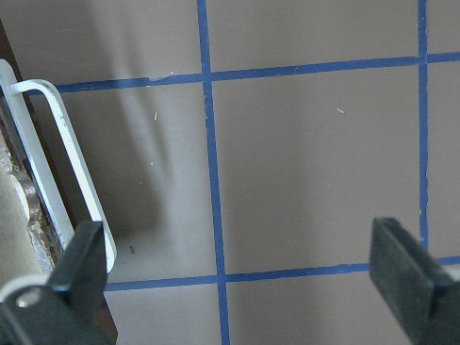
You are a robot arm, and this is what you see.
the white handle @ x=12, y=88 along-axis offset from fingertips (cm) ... 17.2
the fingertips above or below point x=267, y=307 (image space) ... above
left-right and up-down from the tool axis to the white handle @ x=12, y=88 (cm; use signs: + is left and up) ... +15.7, +3.0
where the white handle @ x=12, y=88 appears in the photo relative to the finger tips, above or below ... above
